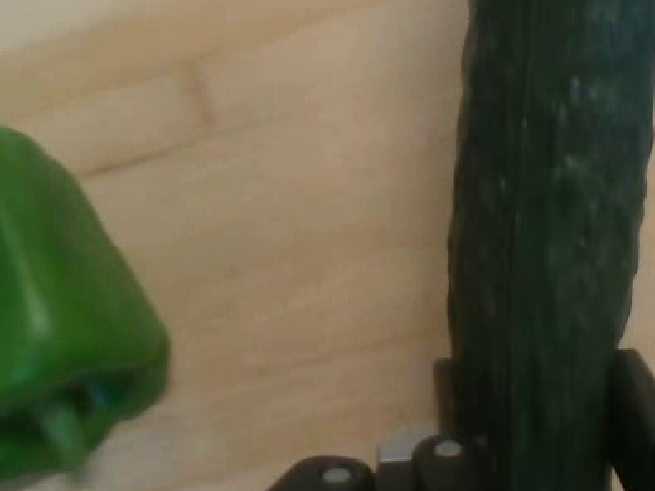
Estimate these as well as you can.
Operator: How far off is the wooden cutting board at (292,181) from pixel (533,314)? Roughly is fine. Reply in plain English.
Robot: roughly 129 mm
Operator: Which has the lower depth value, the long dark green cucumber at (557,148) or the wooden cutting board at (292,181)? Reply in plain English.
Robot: Closer: the long dark green cucumber
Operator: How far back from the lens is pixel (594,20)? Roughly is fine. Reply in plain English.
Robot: About 159 mm.
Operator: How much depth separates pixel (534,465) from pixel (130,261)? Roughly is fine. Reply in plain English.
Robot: Close to 118 mm.
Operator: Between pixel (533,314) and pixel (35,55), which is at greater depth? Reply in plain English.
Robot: pixel (35,55)
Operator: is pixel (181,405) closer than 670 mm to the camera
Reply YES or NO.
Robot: YES
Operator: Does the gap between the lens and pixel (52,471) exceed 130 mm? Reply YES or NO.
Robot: YES
